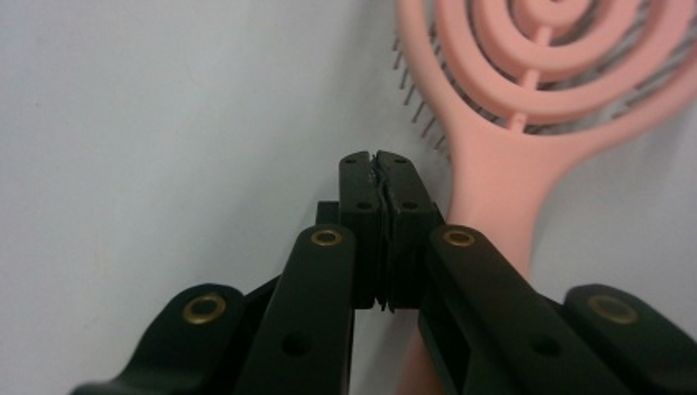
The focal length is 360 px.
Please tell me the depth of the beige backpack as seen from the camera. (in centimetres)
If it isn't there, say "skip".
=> skip
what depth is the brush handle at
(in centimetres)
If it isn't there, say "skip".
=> approximately 8.6 cm
